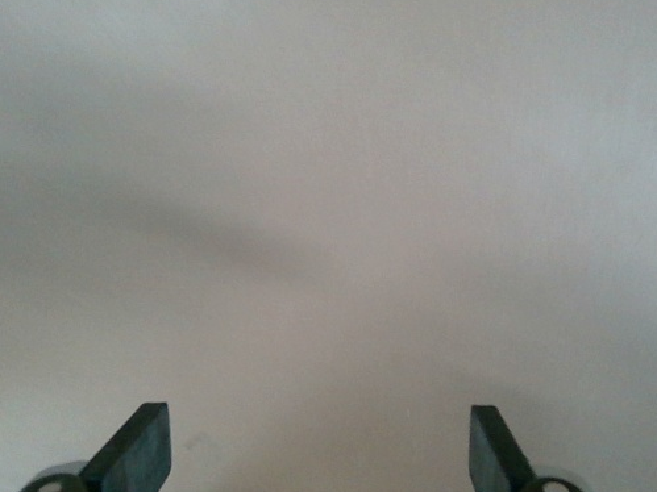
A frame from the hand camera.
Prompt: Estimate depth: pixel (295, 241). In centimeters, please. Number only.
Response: 34

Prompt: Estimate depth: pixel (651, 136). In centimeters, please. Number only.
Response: 30

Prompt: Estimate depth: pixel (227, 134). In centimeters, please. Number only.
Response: 32

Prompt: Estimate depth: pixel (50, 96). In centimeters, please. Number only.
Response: 33

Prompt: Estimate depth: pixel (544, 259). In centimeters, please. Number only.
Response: 33

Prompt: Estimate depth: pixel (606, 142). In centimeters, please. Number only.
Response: 31

